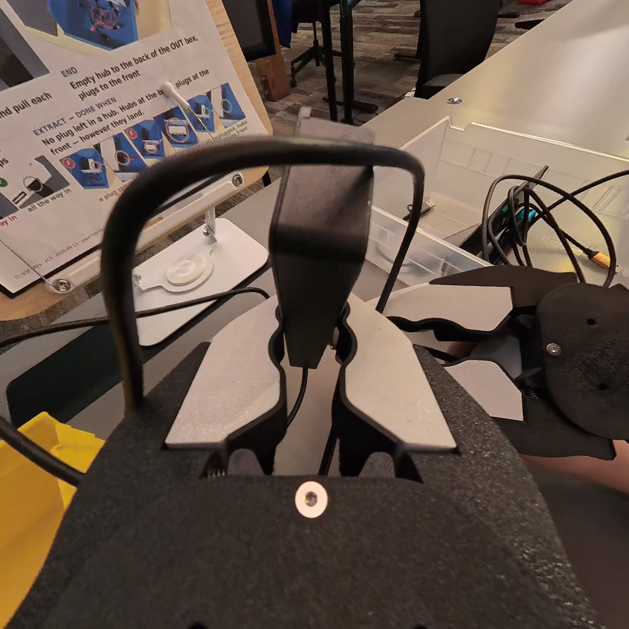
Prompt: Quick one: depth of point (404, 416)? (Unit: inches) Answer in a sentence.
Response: Relative to the camera, point (404, 416) sits at a depth of 2.7 inches.

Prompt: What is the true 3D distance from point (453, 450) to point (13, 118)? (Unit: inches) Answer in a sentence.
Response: The segment joining point (453, 450) and point (13, 118) has a length of 13.4 inches.

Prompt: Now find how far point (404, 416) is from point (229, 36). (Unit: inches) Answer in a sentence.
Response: Taking depth into account, point (229, 36) and point (404, 416) are 14.3 inches apart.

